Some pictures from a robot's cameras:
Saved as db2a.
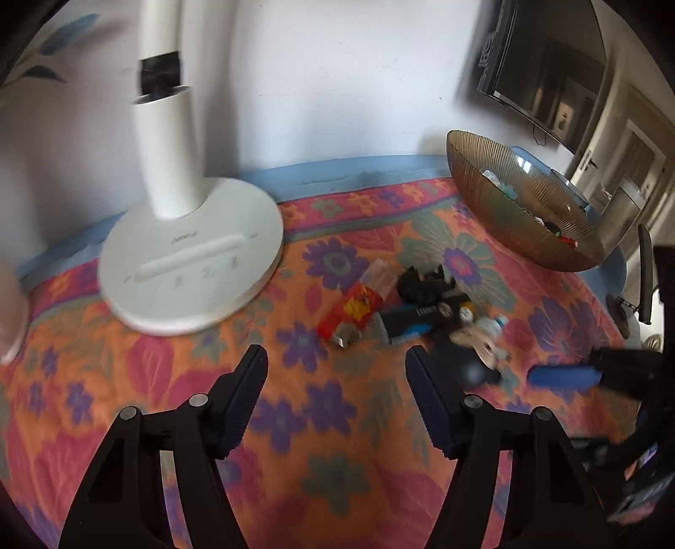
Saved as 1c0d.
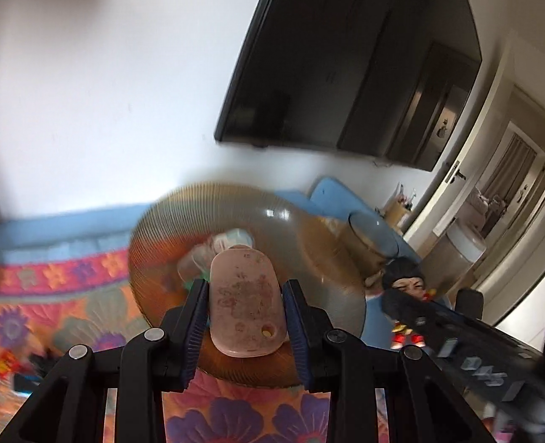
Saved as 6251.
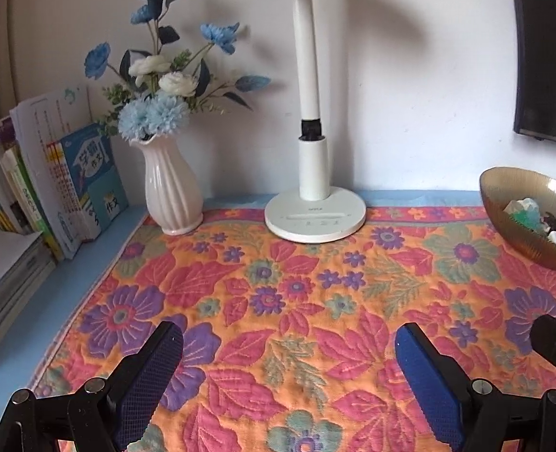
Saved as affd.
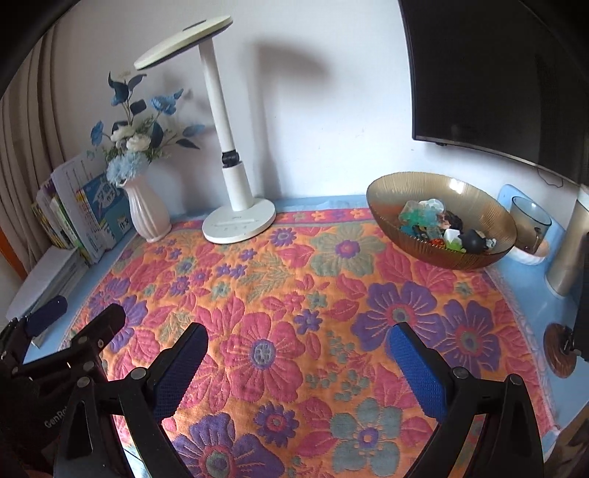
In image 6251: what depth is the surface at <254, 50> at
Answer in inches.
17.2
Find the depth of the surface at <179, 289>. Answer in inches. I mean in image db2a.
5.6
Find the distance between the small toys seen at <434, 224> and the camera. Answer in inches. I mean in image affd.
12.9
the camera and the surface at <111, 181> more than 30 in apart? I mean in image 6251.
no
